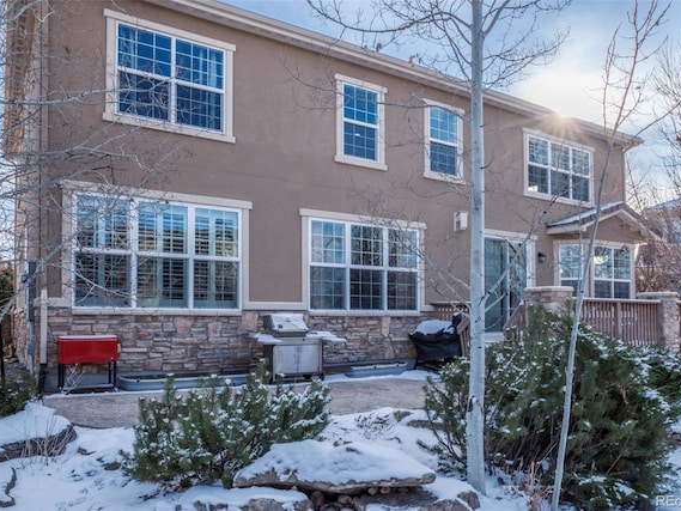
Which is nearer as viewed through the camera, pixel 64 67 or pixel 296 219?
pixel 64 67

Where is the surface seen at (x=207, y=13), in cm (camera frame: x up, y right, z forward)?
(385, -212, 919)

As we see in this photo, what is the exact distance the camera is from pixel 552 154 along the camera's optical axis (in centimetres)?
1392

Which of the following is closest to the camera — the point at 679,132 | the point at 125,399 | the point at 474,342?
the point at 474,342

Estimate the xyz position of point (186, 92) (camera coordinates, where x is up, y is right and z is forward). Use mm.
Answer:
(2591, -2457, 9186)

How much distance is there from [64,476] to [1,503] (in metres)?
0.56

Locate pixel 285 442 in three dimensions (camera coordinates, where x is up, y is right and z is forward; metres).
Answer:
(-1.36, -0.40, 4.19)

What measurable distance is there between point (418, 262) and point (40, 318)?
668 cm

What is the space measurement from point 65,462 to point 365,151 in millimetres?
7896

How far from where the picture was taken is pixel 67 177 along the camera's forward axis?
411 centimetres

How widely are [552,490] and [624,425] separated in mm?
729

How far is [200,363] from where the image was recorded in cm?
902

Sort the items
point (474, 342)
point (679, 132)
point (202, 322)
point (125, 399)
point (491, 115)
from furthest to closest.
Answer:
point (491, 115) → point (202, 322) → point (125, 399) → point (679, 132) → point (474, 342)

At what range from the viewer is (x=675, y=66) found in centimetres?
539

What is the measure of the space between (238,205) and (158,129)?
1.70 m

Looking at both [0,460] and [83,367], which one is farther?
[83,367]

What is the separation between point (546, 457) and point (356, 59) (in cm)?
824

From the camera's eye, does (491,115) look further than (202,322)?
Yes

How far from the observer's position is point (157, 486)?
417cm

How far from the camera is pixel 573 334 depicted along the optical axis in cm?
352

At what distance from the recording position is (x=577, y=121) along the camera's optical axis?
1395 centimetres

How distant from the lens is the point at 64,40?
7904 mm

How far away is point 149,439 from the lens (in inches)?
161
